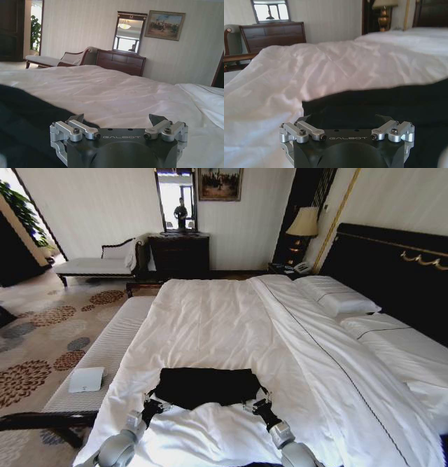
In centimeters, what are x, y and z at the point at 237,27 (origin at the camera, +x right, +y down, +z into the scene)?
(-177.2, -104.8, 245.5)

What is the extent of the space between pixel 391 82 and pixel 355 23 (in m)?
3.55

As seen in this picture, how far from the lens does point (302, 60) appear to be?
819mm

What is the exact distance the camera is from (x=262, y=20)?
115.55 inches

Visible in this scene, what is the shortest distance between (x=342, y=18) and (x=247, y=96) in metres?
3.56

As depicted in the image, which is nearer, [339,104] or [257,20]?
[339,104]

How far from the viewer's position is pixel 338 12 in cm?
340.2

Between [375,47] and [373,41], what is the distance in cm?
42.3

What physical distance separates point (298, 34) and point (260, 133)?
2.88 m

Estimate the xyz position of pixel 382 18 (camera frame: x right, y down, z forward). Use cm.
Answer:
(81.3, -120.2, 244.2)

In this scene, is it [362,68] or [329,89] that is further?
[362,68]

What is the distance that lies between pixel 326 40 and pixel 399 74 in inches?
127.08

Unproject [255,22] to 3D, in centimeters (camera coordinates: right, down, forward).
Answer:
(-172.3, -134.6, 292.4)

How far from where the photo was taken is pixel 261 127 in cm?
30.5

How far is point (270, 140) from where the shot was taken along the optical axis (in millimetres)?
281

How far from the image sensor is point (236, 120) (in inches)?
11.76

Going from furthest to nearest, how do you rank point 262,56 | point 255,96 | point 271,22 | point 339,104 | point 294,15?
point 294,15 > point 271,22 > point 262,56 > point 255,96 > point 339,104

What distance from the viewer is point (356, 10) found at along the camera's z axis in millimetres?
3520

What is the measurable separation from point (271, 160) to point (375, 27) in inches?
151.39

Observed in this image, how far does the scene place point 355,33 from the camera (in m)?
3.74

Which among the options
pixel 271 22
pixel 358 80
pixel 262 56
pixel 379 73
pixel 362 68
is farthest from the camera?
pixel 271 22

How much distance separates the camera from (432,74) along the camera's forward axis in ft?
1.81

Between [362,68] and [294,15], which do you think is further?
[294,15]
